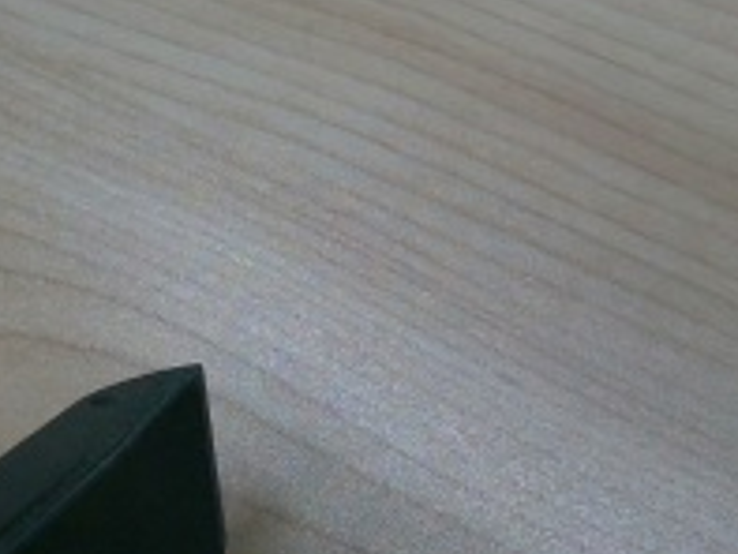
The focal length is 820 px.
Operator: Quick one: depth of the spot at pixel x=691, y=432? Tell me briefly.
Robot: 9.5 cm.
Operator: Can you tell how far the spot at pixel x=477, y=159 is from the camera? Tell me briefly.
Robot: 12.3 cm or so.
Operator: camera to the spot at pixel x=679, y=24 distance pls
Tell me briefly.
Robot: The camera is 13.0 cm from the spot at pixel x=679, y=24.
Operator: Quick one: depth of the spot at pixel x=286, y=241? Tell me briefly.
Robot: Its depth is about 12.1 cm.
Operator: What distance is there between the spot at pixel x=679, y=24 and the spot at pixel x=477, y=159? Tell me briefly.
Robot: They're about 4.3 cm apart.
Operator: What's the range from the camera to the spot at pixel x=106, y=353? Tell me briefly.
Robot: It's about 11.7 cm away.
